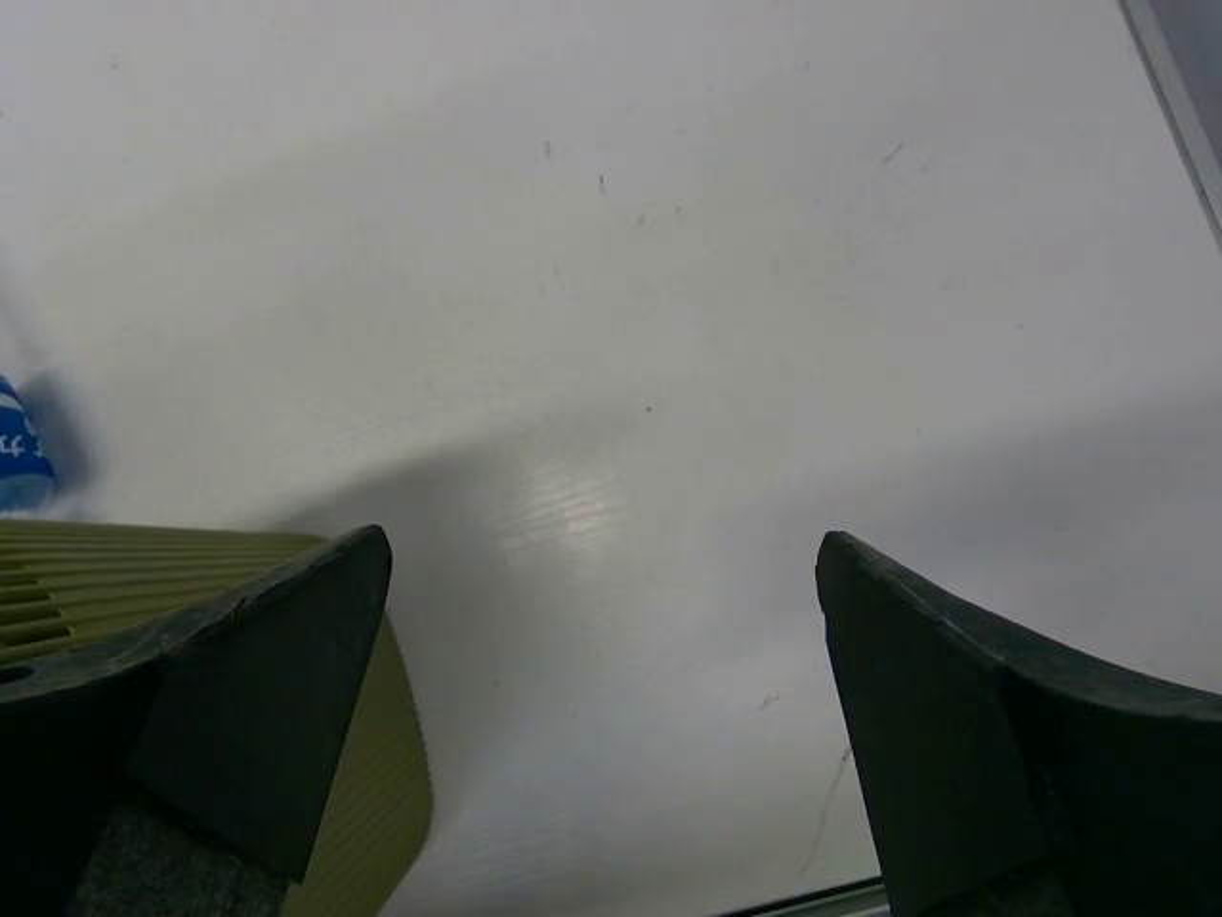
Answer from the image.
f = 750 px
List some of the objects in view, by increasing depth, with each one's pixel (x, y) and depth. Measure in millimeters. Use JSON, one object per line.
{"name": "olive green ribbed container", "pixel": [63, 585], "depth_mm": 215}
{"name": "blue bottle", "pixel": [27, 478], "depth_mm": 403}

